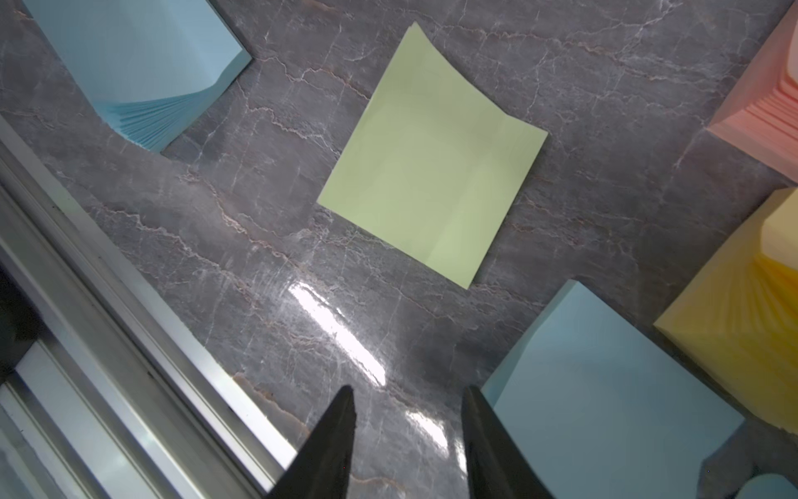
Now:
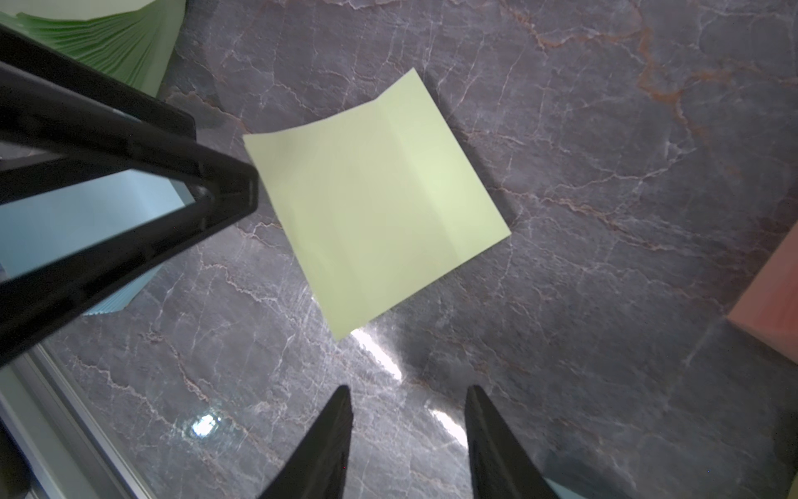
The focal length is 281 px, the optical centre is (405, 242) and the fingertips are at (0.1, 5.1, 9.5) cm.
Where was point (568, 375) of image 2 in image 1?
[584, 182]
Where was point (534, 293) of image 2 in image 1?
[556, 117]
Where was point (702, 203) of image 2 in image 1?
[687, 43]
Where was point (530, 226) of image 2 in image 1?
[554, 64]
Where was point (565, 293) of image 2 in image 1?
[582, 116]
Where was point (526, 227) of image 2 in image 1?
[550, 65]
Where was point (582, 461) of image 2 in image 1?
[595, 252]
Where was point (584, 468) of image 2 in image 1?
[596, 258]
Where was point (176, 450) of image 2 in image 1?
[210, 283]
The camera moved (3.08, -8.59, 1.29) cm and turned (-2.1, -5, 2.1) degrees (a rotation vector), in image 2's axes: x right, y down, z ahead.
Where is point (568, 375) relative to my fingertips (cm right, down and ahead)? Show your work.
Same point in image 1: (584, 182)
Lens distortion: small
Without the rotation = (584, 182) rotated by (2.1, 5, -2.1) degrees = (620, 159)
Shift in y = 159 - 375 = -216 px
Pixels from centre = 159 - 242 = -83 px
Depth = (focal length * move down - pixels from centre * move ahead) / shift = (281 * (-8.59) - (-83) * 1.29) / (-216) = (-2413.79 - (-107.07)) / (-216) = -2306.72 / (-216) = 10.7 cm
Right of the camera: about 6.2 cm
Down from the camera: about 4.7 cm
From the fingertips = (right, down, depth) - fingertips = (6.2, 4.7, 10.7) - (0.1, 5.1, 9.5) = (6.1, -0.4, 1.2) cm
Between the fingers? no
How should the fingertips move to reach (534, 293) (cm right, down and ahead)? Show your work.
Same point in image 1: (556, 117)
Lens distortion: small
Without the rotation = (556, 117) rotated by (2.1, 5, -2.1) degrees = (587, 91)
Shift in y = 91 - 293 = -202 px
Pixels from centre = 91 - 242 = -151 px
Depth = (focal length * move down - pixels from centre * move ahead) / shift = (281 * (-8.59) - (-151) * 1.29) / (-202) = (-2413.79 - (-194.79)) / (-202) = -2219 / (-202) = 11.0 cm
Right of the camera = (x - centre x) * depth / focal length = (534 - 405) * 11.0 / 281 = 5.0 cm
Down from the camera = (y - centre y) * depth / focal length = (293 - 242) * 11.0 / 281 = 2.0 cm
From the fingertips = (right, down, depth) - fingertips = (5.0, 2.0, 11.0) - (0.1, 5.1, 9.5) = (4.9, -3.1, 1.5) cm
Between the fingers? no
